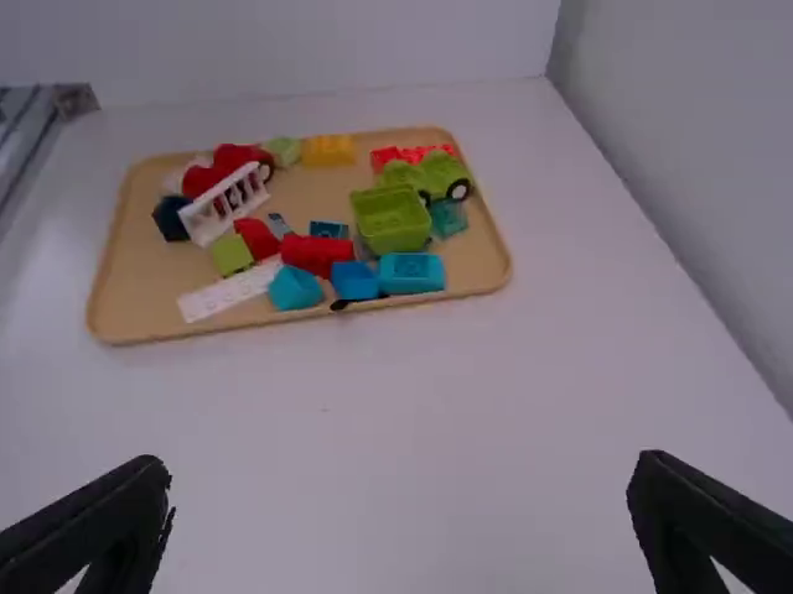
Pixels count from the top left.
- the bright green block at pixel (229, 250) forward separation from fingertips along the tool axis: 13.7 inches
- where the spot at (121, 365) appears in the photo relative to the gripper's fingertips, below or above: above
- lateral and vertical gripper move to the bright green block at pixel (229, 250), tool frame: left 6.1 inches and down 3.0 inches
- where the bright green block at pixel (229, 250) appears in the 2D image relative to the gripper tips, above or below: above
